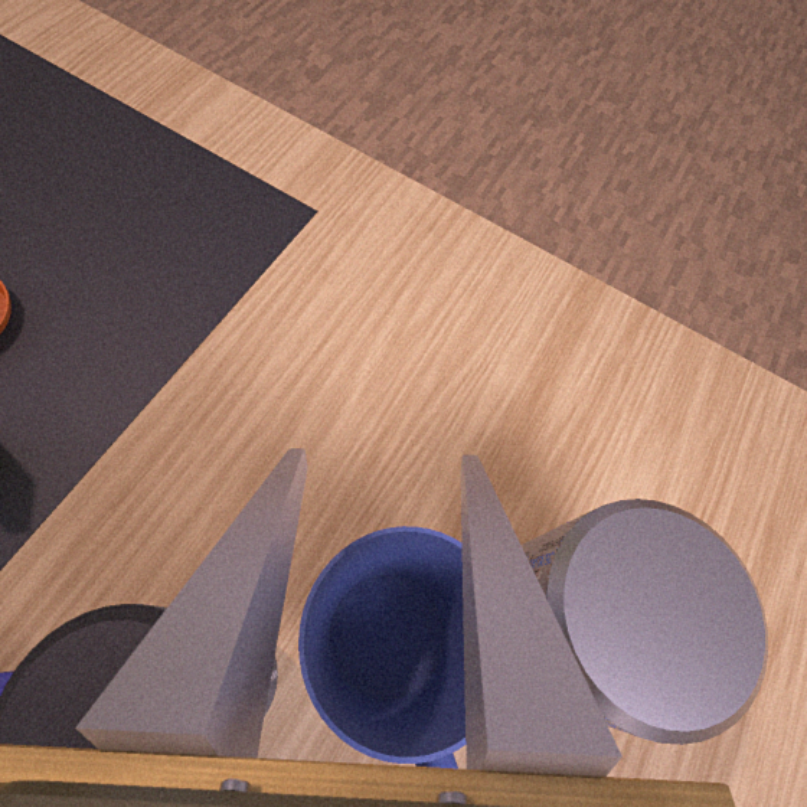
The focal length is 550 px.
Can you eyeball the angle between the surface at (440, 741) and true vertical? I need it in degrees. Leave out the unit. 4
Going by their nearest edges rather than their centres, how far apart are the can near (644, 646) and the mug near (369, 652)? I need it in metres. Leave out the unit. 0.008
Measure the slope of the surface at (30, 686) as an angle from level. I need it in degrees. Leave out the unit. 0
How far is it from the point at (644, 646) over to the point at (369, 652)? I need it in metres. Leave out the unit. 0.134
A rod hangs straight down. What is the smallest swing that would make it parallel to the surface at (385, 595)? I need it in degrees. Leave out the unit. 90
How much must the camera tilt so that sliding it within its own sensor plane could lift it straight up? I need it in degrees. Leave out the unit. 67
